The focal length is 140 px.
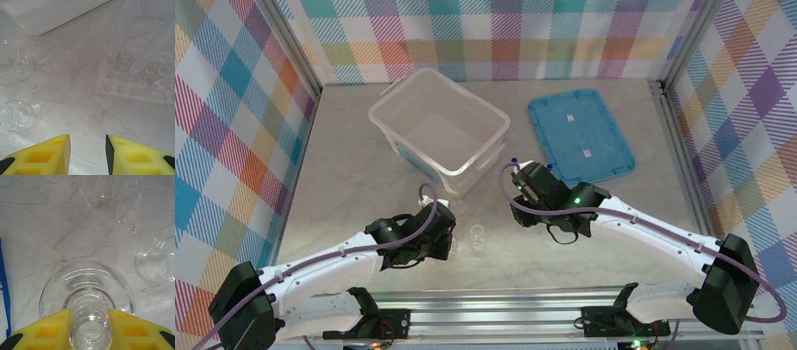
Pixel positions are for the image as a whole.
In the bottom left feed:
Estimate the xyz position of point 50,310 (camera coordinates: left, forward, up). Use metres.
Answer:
(0.039, 0.149, -0.050)

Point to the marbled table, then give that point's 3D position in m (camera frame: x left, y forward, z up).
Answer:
(47, 229), at (0.044, 0.159, 0.036)

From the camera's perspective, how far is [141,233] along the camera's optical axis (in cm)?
16.8

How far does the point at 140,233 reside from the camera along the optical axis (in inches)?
6.61

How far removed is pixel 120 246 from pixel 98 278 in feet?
0.149

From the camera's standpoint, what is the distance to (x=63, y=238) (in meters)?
0.161

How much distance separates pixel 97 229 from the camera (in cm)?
16.4

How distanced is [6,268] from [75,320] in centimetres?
10.9

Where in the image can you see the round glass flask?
(87, 284)

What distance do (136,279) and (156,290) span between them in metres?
0.028

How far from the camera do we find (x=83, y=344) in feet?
0.287

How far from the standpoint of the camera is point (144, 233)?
0.552 feet

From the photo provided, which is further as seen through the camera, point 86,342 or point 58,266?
point 58,266

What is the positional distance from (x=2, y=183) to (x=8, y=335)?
0.537 ft

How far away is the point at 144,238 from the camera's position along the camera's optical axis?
0.551 ft

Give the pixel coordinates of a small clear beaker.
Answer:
[111, 197]

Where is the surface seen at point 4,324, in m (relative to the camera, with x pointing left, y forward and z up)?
(0.089, 0.152, -0.066)

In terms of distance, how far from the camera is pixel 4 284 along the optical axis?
0.152m
